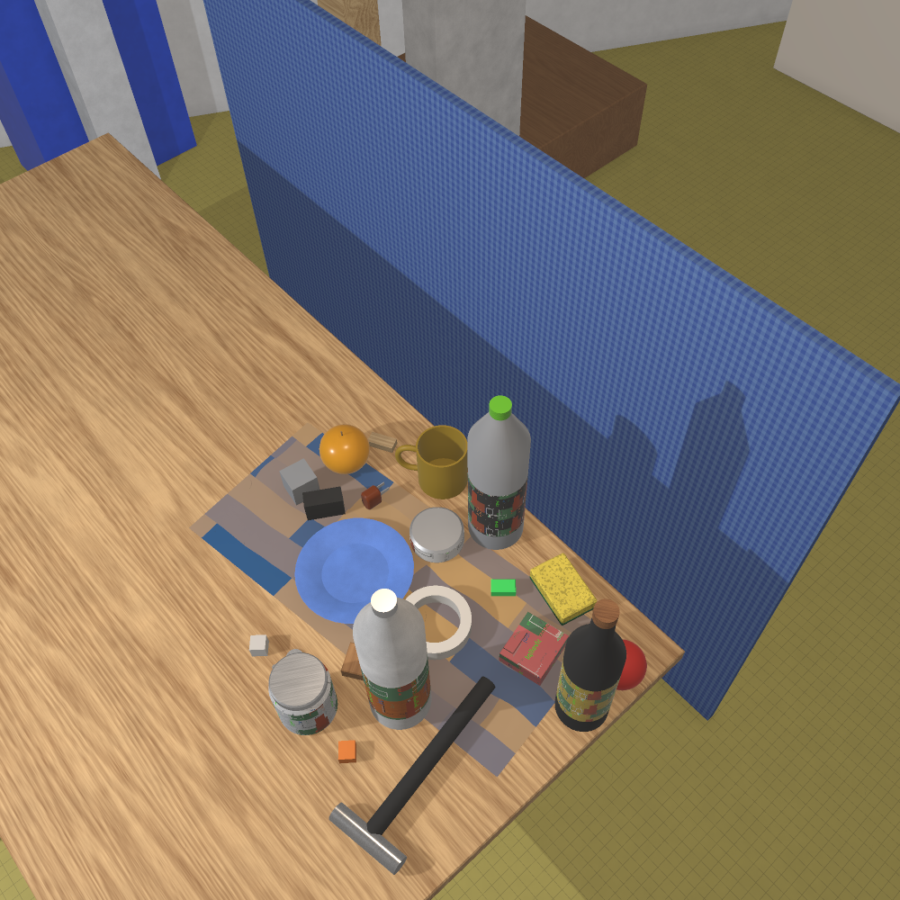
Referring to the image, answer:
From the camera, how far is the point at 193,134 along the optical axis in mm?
3497

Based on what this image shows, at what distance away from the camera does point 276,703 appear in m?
1.241

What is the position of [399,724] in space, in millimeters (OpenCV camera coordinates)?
(-70, 376, 1288)

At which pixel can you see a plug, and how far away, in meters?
(373, 496), 1.492 meters

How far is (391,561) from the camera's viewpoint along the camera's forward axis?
145.3cm

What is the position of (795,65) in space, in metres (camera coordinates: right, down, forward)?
(1.318, -1.469, 3.587)

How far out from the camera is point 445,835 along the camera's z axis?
122.4 centimetres

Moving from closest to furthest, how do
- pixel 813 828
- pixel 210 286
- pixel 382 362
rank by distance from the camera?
1. pixel 210 286
2. pixel 813 828
3. pixel 382 362

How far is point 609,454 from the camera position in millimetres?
1835

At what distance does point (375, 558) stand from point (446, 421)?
93.7 cm

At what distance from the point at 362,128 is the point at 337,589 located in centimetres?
95.3

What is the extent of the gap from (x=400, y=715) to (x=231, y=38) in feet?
5.136

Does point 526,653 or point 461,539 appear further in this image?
point 461,539

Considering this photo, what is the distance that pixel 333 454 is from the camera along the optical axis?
150.4cm

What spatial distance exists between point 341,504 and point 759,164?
8.191 ft

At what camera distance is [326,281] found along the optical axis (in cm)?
244.9

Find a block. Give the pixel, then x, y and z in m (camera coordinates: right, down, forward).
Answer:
(346, 751), at (-0.140, 0.410, 1.274)

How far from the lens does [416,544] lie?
1440mm

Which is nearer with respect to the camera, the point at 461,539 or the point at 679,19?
the point at 461,539
